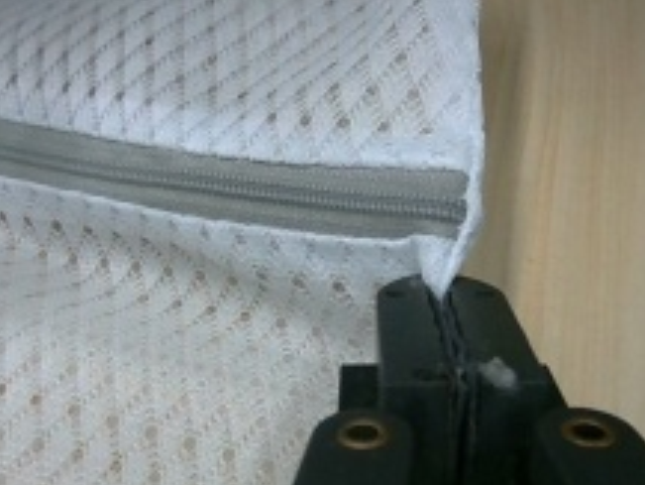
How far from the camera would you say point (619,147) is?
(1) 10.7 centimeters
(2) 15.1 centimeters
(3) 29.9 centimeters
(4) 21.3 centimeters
(2) 15.1 centimeters
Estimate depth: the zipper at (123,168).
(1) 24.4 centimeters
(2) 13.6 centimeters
(2) 13.6 centimeters
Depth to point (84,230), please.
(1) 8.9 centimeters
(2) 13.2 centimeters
(2) 13.2 centimeters
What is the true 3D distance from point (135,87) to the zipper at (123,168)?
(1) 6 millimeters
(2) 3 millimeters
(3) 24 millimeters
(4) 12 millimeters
(3) 24 millimeters
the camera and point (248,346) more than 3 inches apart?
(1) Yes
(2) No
(1) Yes
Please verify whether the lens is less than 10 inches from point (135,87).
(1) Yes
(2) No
(1) Yes
